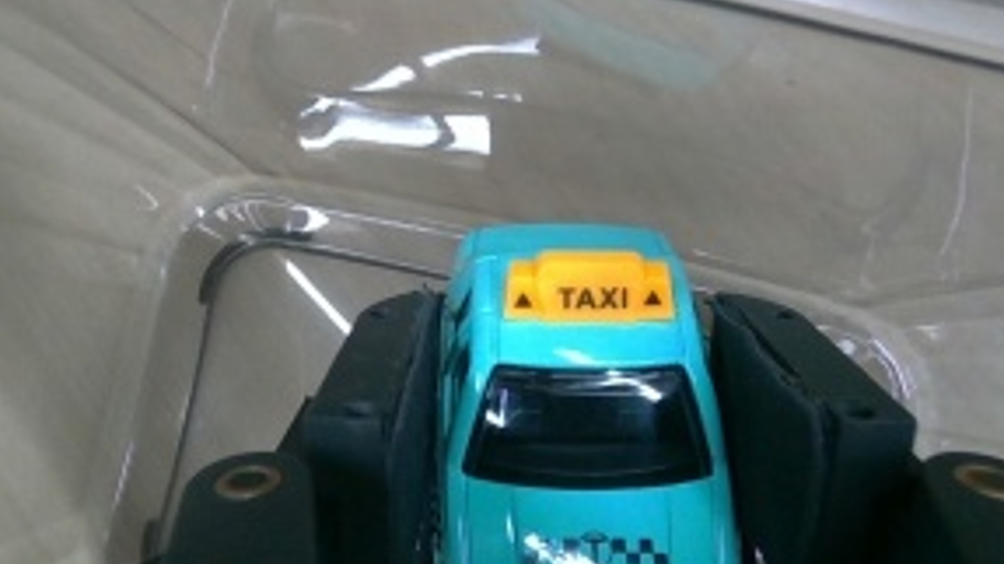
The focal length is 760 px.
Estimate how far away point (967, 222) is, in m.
0.193
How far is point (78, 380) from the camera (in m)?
0.200
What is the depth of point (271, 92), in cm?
19.9
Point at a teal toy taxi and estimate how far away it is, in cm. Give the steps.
Location: (585, 555)
Edge pixels: (439, 451), (722, 451)
Size in the image = 722 - 439 = 283 px
Actual size ≈ 3.2 cm
Distance from the camera = focal length × actual size / size in the image = 760 × 3.2 / 283 = 8.6 cm
